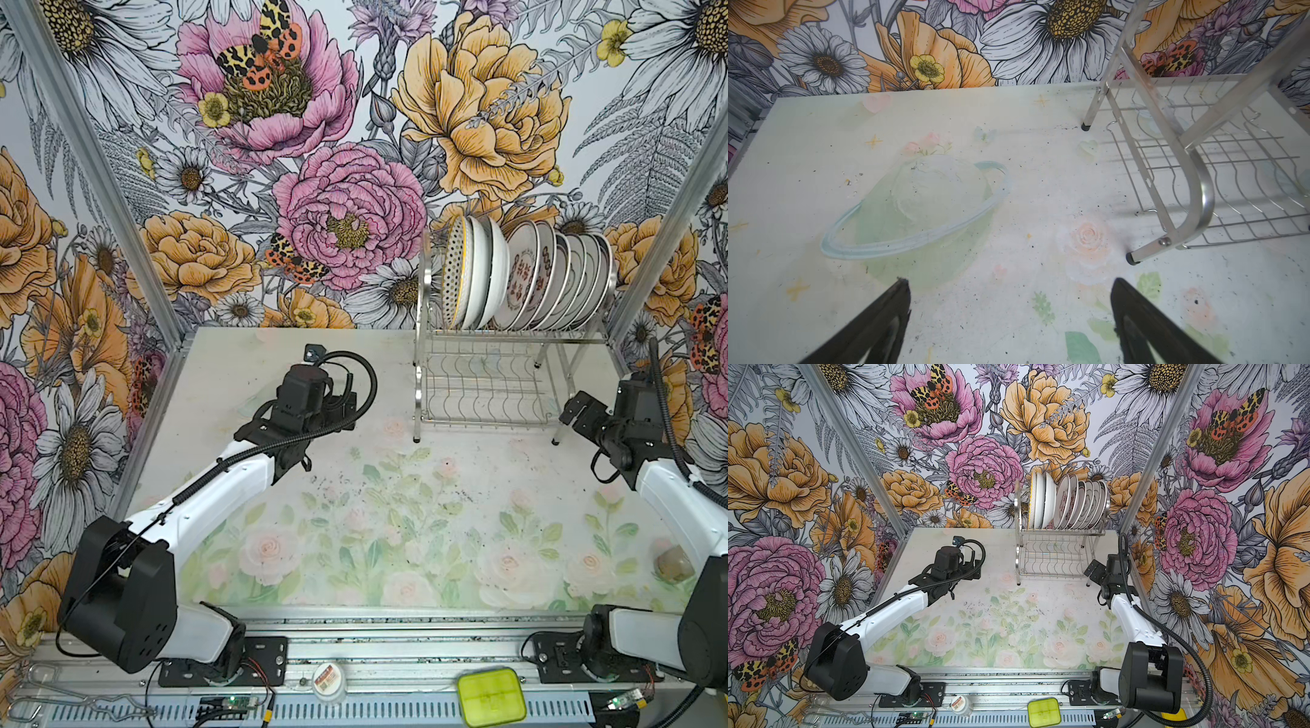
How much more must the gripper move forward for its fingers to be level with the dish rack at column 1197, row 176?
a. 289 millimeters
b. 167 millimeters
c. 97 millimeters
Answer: c
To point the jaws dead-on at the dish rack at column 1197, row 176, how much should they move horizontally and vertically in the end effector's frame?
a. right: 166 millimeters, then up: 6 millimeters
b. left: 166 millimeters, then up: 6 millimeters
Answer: a
